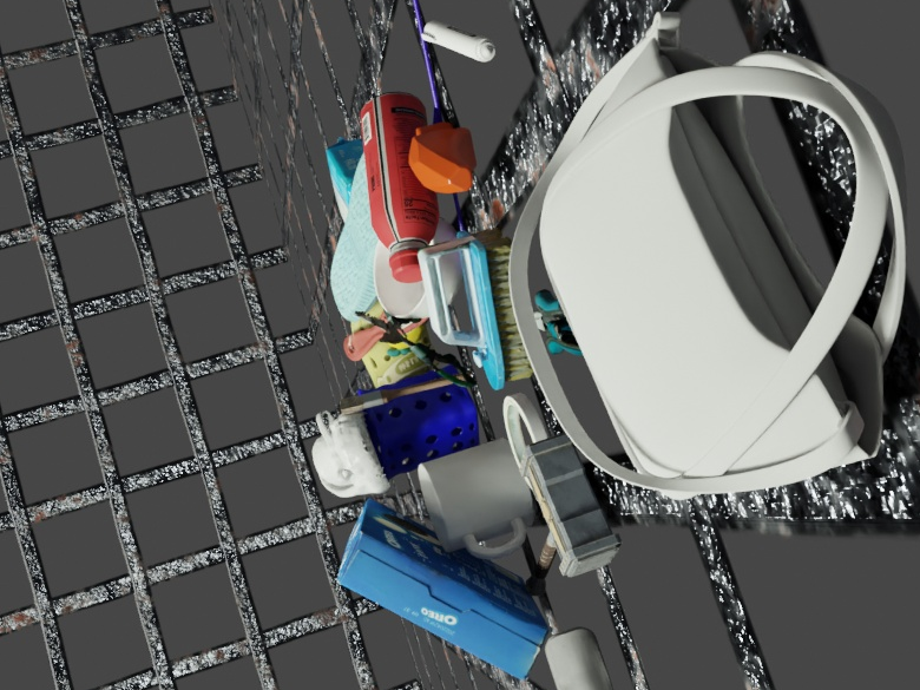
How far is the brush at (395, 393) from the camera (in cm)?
114.7
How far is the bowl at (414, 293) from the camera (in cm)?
104.2
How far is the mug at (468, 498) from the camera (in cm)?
106.9
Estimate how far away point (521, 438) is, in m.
0.97
